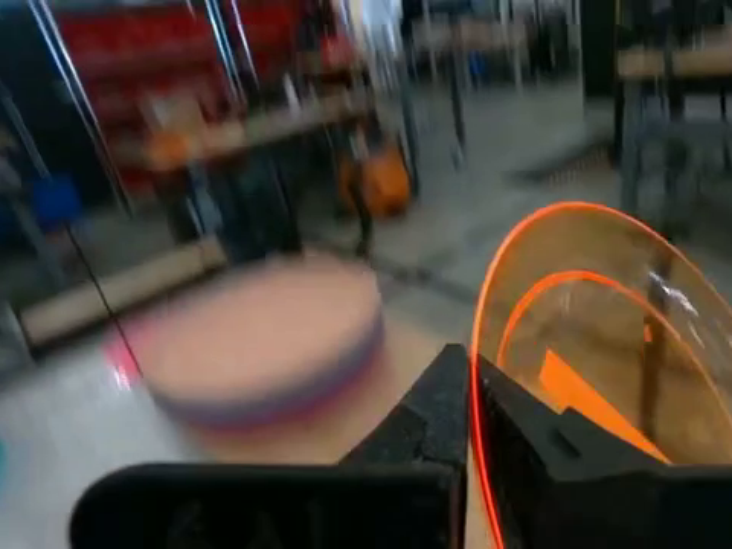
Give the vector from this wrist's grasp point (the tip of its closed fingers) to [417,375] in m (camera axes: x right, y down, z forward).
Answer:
(0.019, 0.060, 0.275)

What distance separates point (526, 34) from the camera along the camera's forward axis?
4.837 metres

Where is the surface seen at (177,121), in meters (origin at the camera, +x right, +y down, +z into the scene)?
(-1.114, -0.915, 3.049)

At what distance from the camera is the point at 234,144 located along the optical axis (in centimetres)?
287.0

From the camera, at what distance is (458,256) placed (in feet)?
8.275

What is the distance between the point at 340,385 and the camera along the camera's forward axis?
36.8 cm

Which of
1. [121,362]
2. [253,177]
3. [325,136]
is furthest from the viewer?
[325,136]

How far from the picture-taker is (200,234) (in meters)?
2.791

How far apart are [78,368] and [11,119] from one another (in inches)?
140.41

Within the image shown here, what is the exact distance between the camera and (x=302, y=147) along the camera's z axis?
11.848 ft

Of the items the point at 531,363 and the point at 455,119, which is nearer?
the point at 531,363

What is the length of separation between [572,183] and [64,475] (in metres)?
3.244

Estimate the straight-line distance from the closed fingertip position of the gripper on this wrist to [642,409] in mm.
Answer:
81

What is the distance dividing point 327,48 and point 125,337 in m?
3.658

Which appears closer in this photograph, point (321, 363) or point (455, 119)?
point (321, 363)

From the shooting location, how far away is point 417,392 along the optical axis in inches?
3.12

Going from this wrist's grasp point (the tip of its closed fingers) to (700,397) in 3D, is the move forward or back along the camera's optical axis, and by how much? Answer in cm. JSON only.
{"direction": "forward", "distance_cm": 4.2}

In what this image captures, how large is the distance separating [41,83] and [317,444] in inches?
155.79

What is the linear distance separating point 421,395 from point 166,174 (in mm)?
3186

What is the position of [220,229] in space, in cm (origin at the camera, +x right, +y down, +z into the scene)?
(-80.5, -25.1, 284.1)

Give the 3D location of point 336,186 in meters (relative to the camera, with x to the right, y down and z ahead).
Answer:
(-0.188, -0.581, 3.303)

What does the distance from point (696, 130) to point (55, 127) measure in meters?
3.833

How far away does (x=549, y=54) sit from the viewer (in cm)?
483.4

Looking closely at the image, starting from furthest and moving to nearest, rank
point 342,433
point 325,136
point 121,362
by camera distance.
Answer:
point 325,136
point 121,362
point 342,433

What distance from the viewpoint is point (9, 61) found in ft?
10.902

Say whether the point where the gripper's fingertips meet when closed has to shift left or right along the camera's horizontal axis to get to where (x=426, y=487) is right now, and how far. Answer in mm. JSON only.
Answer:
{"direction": "left", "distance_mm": 17}

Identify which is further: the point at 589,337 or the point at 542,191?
the point at 542,191
